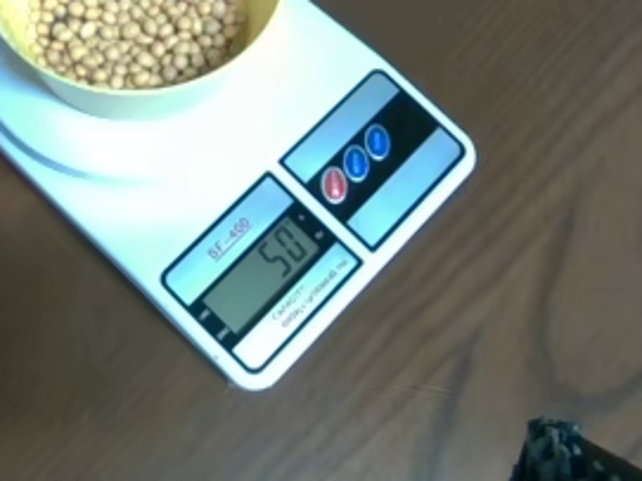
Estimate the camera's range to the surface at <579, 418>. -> 343mm from the camera.
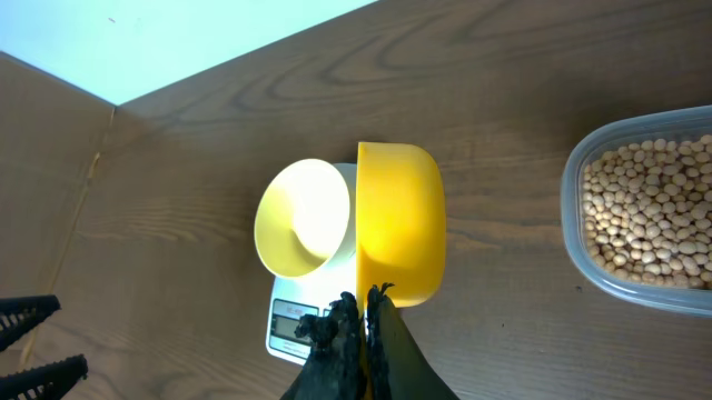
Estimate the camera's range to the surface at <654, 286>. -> 207mm from the camera.
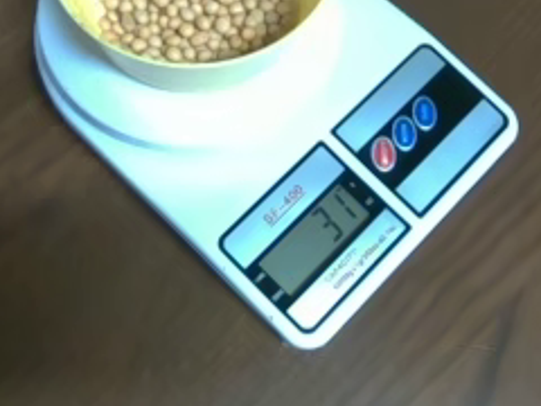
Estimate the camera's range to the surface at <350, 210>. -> 323mm from the camera.
